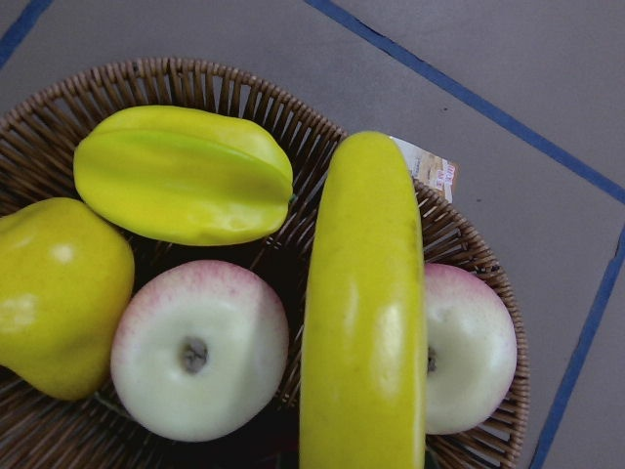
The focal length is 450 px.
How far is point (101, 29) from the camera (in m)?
0.269
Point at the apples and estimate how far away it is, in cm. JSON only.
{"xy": [200, 352], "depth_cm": 18.5}
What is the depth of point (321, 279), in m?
0.135
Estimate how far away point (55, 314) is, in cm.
18.2
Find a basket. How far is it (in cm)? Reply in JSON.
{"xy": [196, 78], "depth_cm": 23.4}
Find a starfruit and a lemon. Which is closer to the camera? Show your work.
Starfruit: pixel (181, 176), depth ~ 20.4 cm
Lemon: pixel (59, 294), depth ~ 18.2 cm
Compare the depths: 18.2 < 20.4
Answer: lemon
